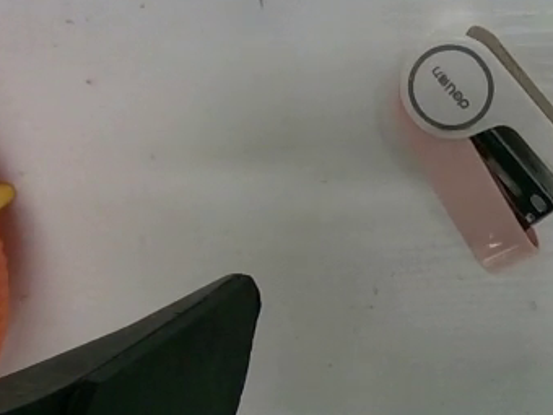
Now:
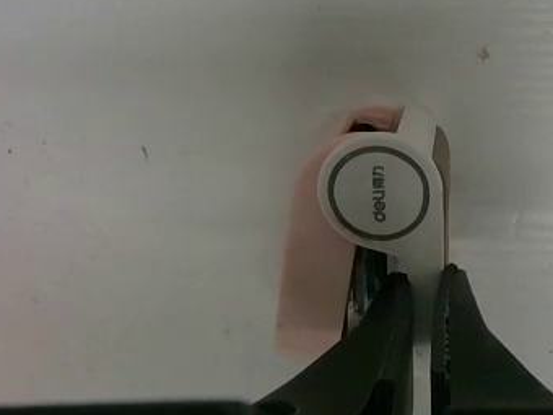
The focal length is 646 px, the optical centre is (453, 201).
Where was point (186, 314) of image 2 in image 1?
[288, 164]
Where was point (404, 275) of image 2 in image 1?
on the gripper
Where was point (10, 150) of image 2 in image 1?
[142, 4]
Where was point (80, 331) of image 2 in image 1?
[190, 186]
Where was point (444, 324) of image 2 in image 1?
on the gripper
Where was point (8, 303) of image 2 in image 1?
[128, 159]
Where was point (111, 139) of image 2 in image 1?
out of view
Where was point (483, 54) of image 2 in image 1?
out of view
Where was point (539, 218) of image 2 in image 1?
out of view
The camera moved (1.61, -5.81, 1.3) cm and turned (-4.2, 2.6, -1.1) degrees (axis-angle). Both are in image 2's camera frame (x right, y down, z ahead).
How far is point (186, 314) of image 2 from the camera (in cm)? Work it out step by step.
Same point in image 1: (288, 164)
Lens distortion: small
Corrected for the turn = (288, 164) rotated by (4.2, -2.6, 1.1) degrees = (256, 112)
Disparity in y = 112 − 314 = -202 px
Pixels from centre = 112 − 201 = -89 px
Depth = (focal length × move down − pixels from centre × move ahead) ÷ disparity = (646 × (-5.81) − (-89) × 1.3) ÷ (-202) = (-3753.26 − (-115.7)) ÷ (-202) = -3637.56 ÷ (-202) = 18.0 cm
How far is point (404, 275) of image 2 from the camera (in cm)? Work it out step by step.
Same point in image 1: it moves with the camera, so can't triangulate
Estimated depth ≈ 13.6 cm
